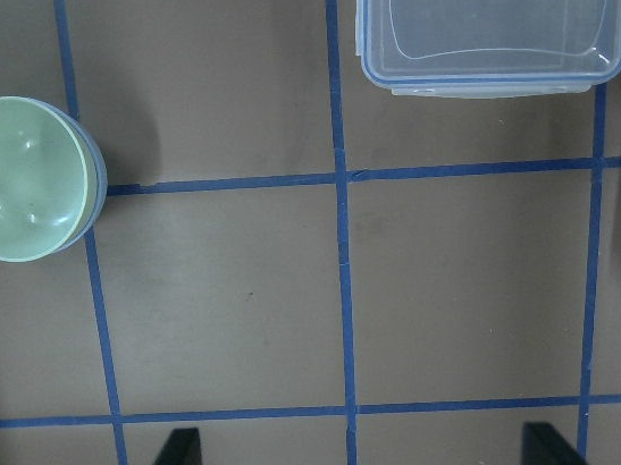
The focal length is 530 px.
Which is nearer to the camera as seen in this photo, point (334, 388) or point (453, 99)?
point (453, 99)

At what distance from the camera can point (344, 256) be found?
50.8cm

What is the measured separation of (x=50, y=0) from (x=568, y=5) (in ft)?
1.464

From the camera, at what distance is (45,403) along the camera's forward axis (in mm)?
552

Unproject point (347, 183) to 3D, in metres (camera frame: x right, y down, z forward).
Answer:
(0.035, -0.046, 0.495)

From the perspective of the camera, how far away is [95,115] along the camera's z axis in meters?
0.499

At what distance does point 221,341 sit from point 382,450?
202 millimetres

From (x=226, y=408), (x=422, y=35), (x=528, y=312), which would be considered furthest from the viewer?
(x=226, y=408)

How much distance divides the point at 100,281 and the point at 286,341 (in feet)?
0.637

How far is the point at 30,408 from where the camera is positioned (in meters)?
0.554

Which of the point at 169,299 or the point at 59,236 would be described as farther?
the point at 169,299

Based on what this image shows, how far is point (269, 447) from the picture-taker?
549 mm

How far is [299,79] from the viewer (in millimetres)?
483

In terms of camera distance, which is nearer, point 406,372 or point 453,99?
point 453,99

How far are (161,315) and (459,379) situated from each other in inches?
12.02

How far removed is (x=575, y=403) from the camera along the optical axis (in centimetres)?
52.6

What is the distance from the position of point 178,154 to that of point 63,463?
0.357 m

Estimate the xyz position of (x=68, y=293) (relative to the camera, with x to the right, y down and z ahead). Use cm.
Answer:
(-24.2, 6.1, 53.0)

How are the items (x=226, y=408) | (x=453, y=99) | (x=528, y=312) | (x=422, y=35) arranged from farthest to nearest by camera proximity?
1. (x=226, y=408)
2. (x=528, y=312)
3. (x=453, y=99)
4. (x=422, y=35)

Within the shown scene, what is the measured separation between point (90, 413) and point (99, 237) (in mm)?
189

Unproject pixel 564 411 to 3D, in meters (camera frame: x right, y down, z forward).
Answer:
(0.259, 0.182, 0.528)

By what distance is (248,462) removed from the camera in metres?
0.553

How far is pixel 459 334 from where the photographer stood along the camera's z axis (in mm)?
517
